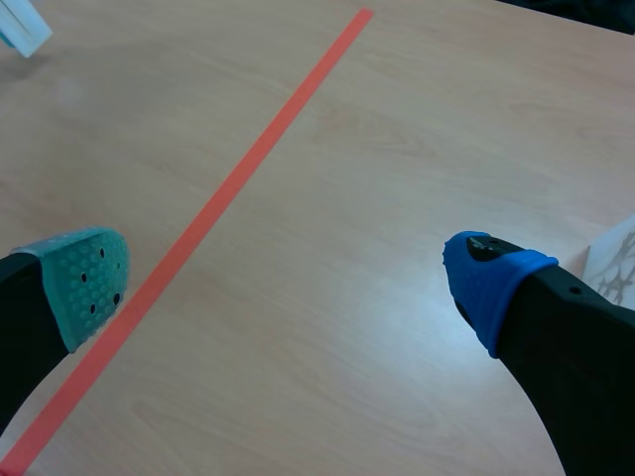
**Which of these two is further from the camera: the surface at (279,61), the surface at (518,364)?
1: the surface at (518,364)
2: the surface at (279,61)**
2

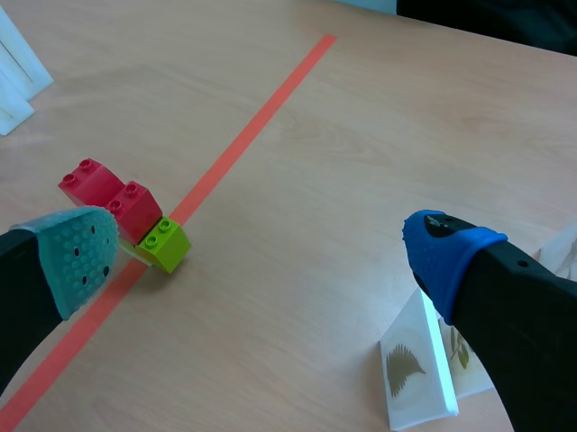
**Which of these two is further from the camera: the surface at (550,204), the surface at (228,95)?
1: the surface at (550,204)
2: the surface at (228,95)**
2

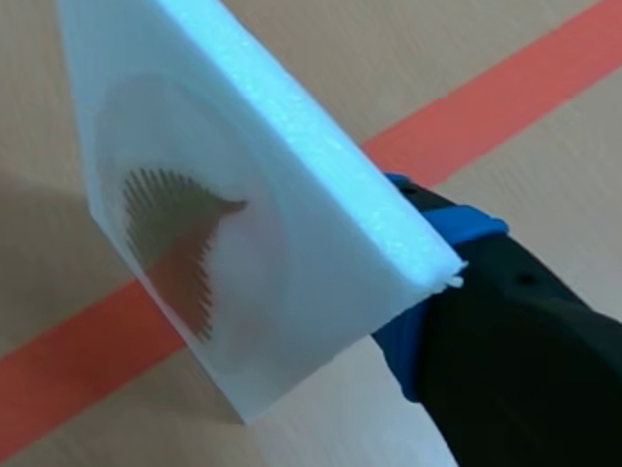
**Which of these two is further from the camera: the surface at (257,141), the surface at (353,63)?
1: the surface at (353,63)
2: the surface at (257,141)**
1

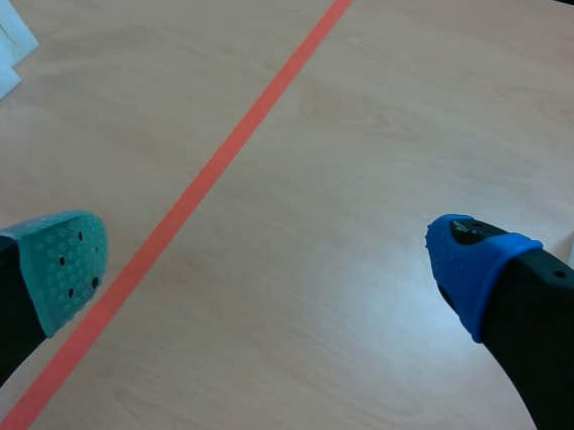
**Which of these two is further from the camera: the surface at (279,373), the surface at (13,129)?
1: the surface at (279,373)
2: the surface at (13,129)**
2

